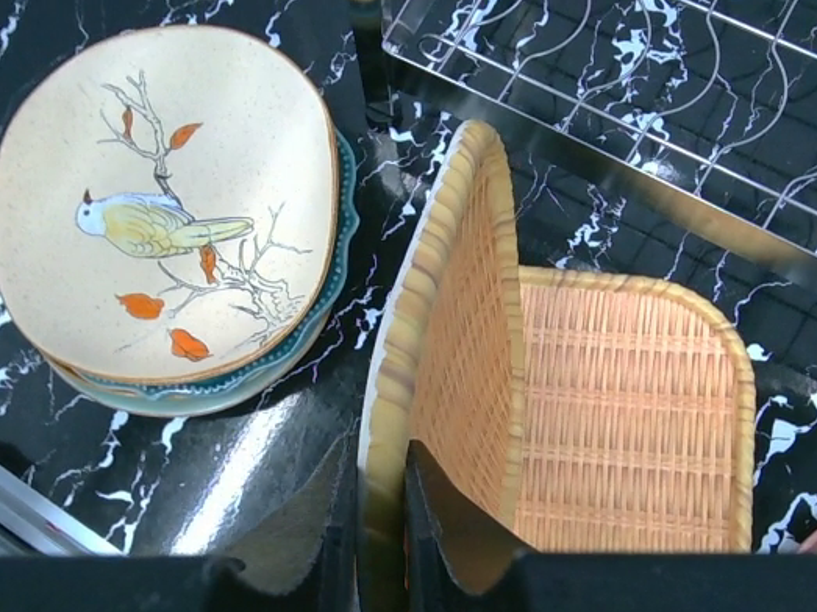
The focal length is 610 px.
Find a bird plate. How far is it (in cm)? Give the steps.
Location: (164, 195)
Opposite edges: (163, 28), (163, 383)
Size in the image = 383 - 28 = 355 px
True size ~ 19.7 cm
Distance from the camera = focal length * true size / size in the image = 610 * 19.7 / 355 = 33.9 cm
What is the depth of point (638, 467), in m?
0.329
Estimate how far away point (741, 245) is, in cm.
29.7
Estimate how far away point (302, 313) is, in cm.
30.9
